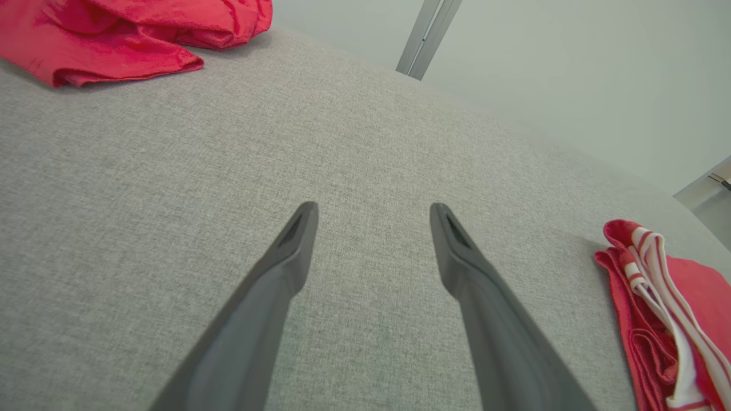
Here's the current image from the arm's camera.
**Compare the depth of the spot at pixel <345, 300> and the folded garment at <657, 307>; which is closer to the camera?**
The spot at pixel <345, 300> sits closer.

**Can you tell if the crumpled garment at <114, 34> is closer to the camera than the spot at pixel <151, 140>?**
No.

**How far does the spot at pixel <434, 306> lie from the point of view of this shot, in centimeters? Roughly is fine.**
Maybe 17 centimeters.

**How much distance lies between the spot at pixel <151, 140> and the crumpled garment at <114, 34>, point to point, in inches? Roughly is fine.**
It comes to 5 inches.

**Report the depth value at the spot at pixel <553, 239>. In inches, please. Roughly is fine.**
Estimated at 10 inches.

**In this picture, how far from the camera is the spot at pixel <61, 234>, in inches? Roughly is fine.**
5 inches from the camera.

